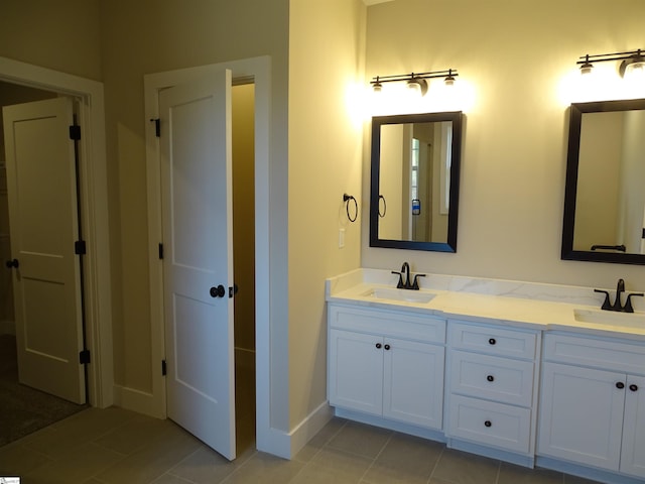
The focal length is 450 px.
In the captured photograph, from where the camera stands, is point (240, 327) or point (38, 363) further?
point (240, 327)

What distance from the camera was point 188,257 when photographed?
2.56m

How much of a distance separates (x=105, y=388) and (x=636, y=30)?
3897 mm

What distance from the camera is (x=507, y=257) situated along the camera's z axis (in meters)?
2.84

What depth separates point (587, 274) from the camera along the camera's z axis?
2652mm

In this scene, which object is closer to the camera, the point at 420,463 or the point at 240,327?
the point at 420,463

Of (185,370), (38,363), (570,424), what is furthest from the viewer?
(38,363)

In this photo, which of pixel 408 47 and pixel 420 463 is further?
pixel 408 47

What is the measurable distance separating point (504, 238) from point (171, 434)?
2.38 meters

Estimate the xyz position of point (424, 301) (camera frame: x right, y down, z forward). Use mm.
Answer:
(671, 393, 2928)

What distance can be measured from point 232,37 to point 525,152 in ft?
6.09

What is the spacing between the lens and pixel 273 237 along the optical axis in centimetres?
238

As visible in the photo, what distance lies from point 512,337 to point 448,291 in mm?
677

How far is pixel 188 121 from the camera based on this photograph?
8.13 ft

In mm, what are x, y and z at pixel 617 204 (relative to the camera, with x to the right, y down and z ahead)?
(1679, -215, 2543)

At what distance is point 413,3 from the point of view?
2.98 m

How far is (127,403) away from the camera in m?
2.99

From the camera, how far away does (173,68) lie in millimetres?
2631

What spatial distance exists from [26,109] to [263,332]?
2287 millimetres

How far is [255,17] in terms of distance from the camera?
7.70 ft

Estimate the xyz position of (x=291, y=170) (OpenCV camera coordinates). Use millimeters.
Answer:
(-161, -372, 2340)

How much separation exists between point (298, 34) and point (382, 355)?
187 centimetres

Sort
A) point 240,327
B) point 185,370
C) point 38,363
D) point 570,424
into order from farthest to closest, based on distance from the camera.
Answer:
1. point 240,327
2. point 38,363
3. point 185,370
4. point 570,424
